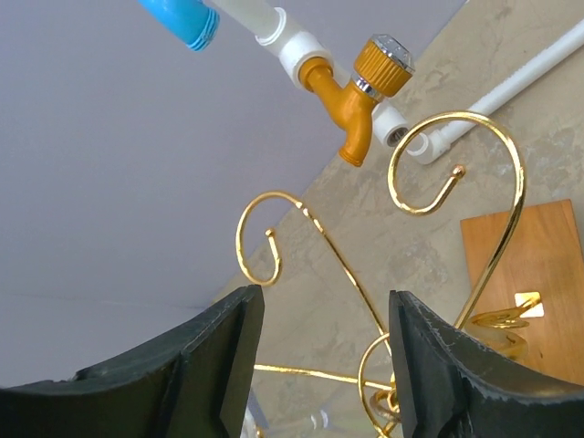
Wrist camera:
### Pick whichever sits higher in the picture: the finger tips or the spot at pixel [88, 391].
the finger tips

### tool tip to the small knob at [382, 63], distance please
17.2 cm

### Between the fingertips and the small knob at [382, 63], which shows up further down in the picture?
the fingertips

